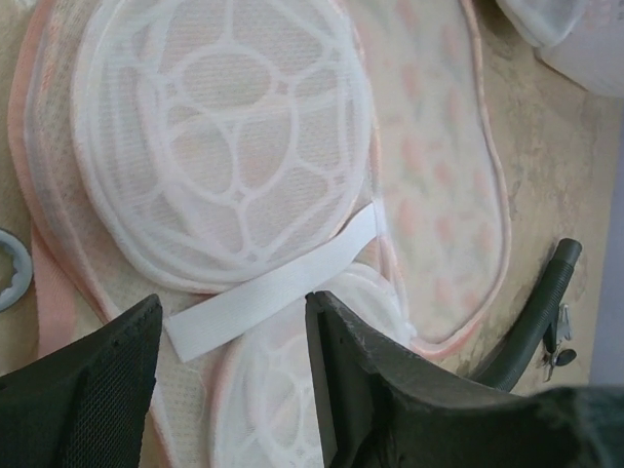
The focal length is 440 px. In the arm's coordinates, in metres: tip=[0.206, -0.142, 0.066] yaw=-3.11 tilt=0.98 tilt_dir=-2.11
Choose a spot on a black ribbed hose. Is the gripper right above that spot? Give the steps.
Black ribbed hose: at (501, 375)
Where the gripper would land: (173, 279)
Error right in the image: about 0.316 m
Error up in the image: about -0.119 m
Image right, in the arm's axes = (cos(yaw), sin(yaw)) = (cos(-3.11), sin(-3.11)) = (-1.000, -0.032)
Image up, in the arm's axes = (-sin(yaw), cos(yaw)) = (0.032, -1.000)
Move = error right * image right + error up * image up = 0.316 * (-1.000, -0.032) + (-0.119) * (0.032, -1.000) = (-0.320, 0.109) m
New position = tip + move = (0.206, -0.142) + (-0.320, 0.109) = (-0.114, -0.033) m
Distance to move = sqrt((-0.320)^2 + 0.109^2) = 0.338 m
Lined up (within 0.02 m)? 0.338 >= 0.02, so no
